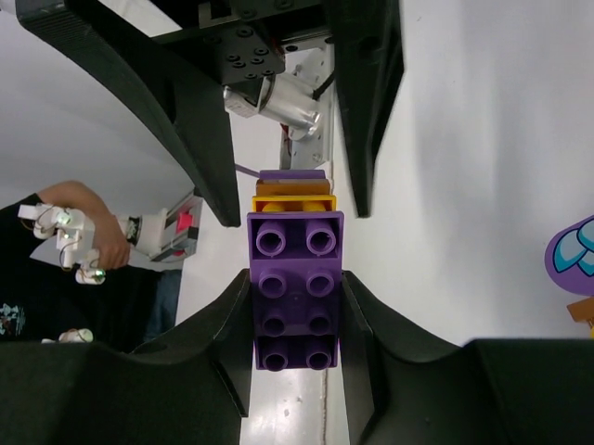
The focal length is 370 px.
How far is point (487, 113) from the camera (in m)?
0.290
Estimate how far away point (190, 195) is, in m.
0.920
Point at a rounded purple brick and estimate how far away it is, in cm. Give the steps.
Location: (271, 238)
Opposite edges: (271, 221), (271, 256)
Apparent size = 256 - 221 = 35 px
True size ≈ 1.2 cm
Depth = focal length × true size / apparent size = 370 × 1.2 / 35 = 12.7 cm
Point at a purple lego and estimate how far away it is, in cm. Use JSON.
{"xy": [295, 246], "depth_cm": 12.5}
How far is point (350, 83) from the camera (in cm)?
12.7
